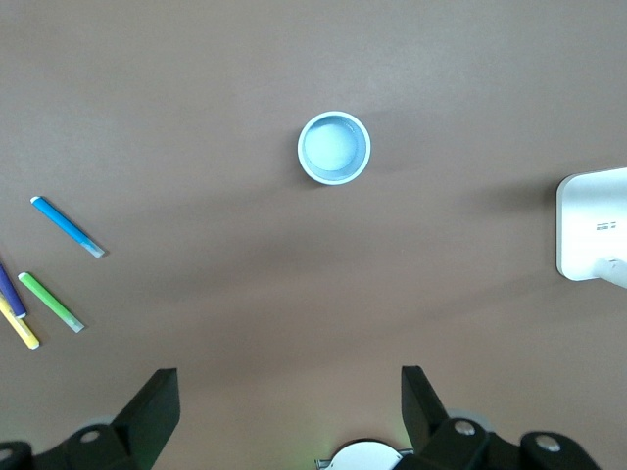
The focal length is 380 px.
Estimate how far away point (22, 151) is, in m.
0.574
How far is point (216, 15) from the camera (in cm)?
51.7
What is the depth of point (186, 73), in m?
0.539
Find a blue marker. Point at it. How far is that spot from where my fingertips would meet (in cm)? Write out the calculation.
Where the fingertips would meet: pixel (290, 374), depth ≈ 16.4 cm
Blue marker: pixel (37, 201), depth ≈ 58.3 cm
Forward = object depth − fingertip depth = 58.3 − 16.4 = 41.9 cm
Right of the fingertips ≈ -42.1 cm
Down from the fingertips ≈ -11.5 cm
Total distance = √(forward² + right² + down²) = √(41.9² + (-42.1)² + (-11.5)²) = 60.5 cm
